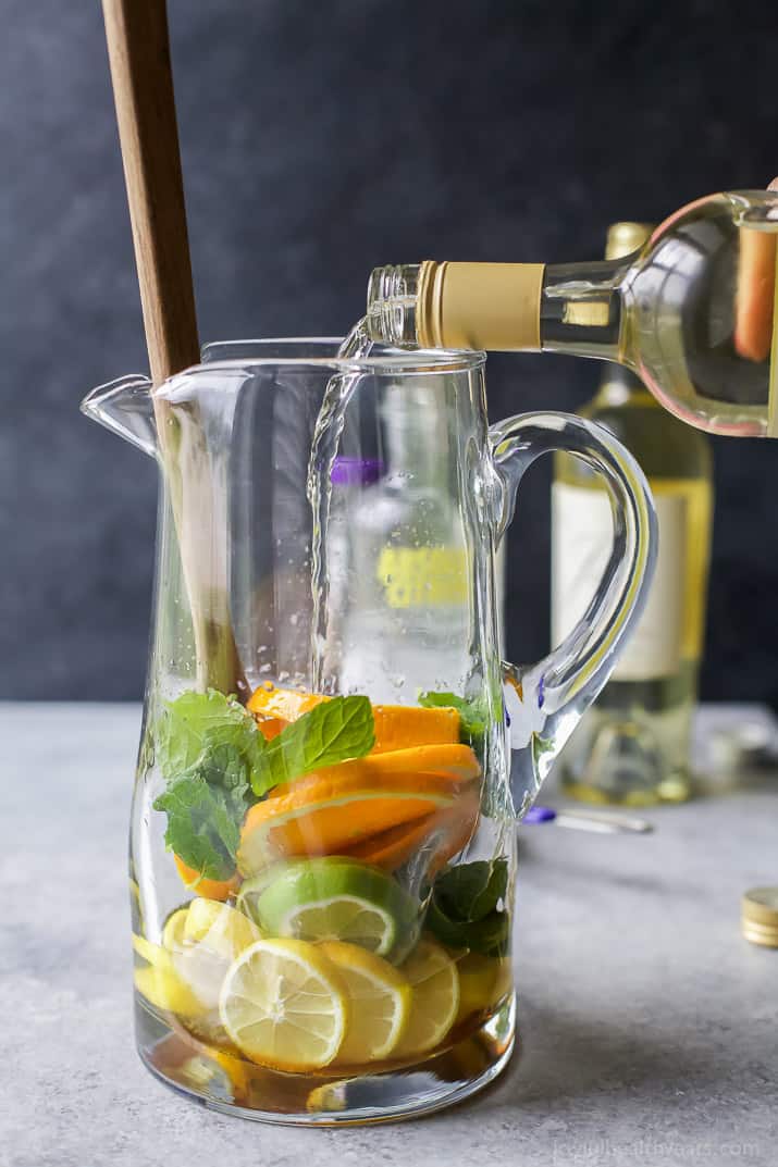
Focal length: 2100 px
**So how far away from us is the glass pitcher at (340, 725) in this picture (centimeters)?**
I'd say 68 cm.

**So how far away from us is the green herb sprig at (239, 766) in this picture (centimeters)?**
I'd say 68 cm.

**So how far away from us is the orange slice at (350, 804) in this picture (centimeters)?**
I'd say 68 cm.

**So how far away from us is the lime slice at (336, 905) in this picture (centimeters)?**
I'd say 68 cm.

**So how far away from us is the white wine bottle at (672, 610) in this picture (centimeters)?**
I'd say 108 cm.

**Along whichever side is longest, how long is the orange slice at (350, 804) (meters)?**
0.08 m end to end.

